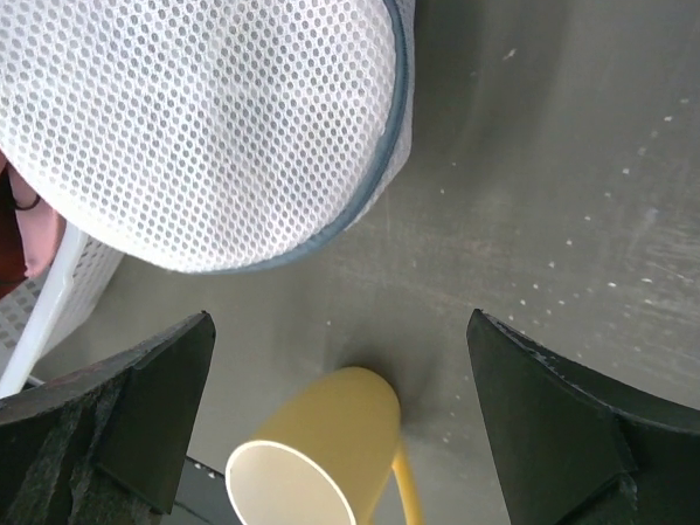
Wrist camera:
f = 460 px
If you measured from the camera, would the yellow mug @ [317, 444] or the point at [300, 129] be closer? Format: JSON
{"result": "point at [300, 129]"}
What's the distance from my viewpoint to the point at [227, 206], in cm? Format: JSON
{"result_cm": 19.3}
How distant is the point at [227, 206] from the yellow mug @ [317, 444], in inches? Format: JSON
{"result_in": 5.1}
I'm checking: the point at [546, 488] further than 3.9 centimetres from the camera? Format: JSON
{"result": true}
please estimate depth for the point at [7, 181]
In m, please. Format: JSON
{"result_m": 0.359}
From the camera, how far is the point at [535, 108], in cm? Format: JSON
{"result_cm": 22.9}
